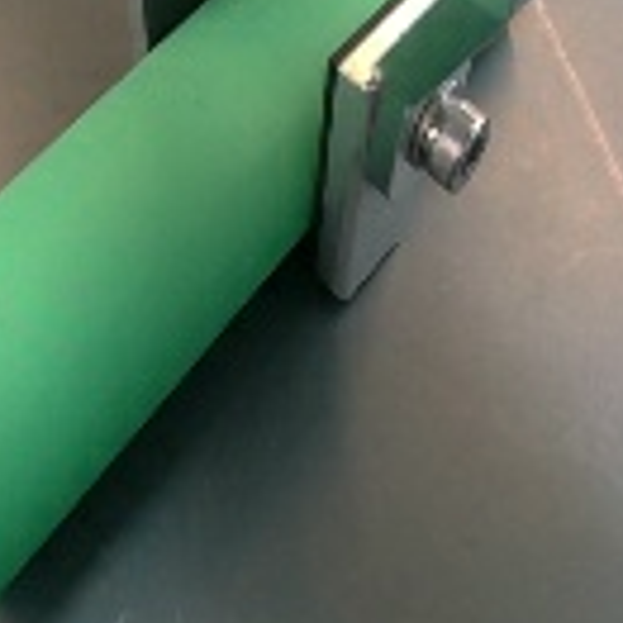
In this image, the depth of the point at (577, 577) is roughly 0.12 meters.
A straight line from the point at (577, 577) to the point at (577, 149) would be 0.07 meters long.
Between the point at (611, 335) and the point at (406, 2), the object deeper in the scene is the point at (611, 335).
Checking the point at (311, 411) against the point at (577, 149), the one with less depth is the point at (311, 411).
